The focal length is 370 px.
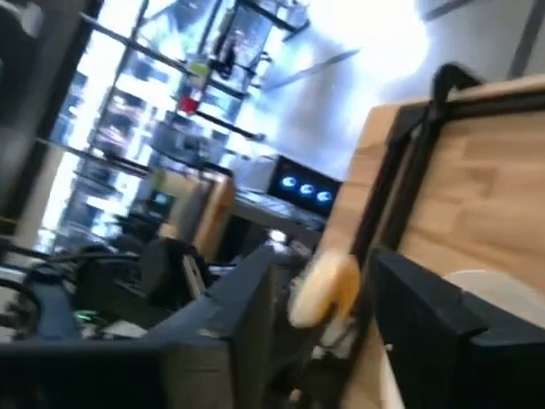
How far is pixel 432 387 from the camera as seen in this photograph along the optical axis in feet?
0.225

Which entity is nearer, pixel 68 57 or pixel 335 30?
pixel 335 30

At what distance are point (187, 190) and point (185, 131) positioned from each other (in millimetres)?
2169

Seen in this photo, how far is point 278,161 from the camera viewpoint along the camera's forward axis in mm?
1961

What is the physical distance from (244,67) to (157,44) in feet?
3.005

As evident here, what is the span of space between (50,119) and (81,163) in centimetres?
48.8

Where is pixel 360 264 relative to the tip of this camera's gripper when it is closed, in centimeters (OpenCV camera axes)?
(10.2, 6.1, 38.3)

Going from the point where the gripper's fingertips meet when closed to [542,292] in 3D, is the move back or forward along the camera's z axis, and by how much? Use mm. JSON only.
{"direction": "forward", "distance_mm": 183}

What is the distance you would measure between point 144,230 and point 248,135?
2.252 m

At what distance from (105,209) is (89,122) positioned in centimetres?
88.1

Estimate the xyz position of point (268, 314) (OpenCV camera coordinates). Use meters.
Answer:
(-0.001, 0.026, 0.089)

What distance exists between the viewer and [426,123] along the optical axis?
463 millimetres

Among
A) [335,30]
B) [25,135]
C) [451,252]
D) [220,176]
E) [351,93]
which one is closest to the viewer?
[451,252]

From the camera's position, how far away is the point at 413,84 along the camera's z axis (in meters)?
1.947

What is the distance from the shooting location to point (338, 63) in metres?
2.885

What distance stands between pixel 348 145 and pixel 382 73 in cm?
49.4

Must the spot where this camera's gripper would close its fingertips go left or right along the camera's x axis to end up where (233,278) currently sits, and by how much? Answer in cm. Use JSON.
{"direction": "left", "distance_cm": 2.5}

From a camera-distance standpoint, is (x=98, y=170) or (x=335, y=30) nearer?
(x=335, y=30)

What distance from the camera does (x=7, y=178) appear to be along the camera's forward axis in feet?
11.634

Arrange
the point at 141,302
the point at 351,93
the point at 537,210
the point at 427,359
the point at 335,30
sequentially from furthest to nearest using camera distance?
the point at 335,30, the point at 351,93, the point at 141,302, the point at 537,210, the point at 427,359

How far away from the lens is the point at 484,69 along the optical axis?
1.543 metres

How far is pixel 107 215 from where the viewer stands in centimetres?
379.7

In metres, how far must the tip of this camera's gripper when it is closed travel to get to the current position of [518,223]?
0.305

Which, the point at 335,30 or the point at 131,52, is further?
the point at 131,52

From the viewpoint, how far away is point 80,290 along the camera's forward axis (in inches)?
19.04

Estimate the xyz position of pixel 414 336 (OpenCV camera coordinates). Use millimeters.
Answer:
(29, 27, 75)

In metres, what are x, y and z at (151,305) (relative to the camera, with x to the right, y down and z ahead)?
(-0.150, 0.125, 0.469)
